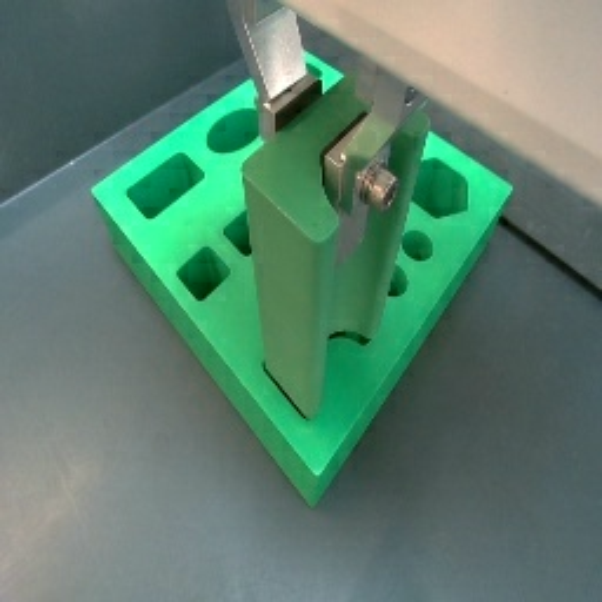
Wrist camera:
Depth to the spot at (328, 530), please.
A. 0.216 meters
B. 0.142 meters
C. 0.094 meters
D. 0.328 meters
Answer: A.
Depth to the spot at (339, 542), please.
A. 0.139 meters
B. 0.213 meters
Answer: B.
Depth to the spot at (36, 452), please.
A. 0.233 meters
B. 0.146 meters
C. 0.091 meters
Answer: A.
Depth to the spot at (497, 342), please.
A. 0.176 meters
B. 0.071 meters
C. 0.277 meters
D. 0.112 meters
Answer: C.
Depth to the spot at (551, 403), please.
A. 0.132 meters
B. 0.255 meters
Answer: B.
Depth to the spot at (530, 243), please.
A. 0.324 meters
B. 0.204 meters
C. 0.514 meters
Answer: A.
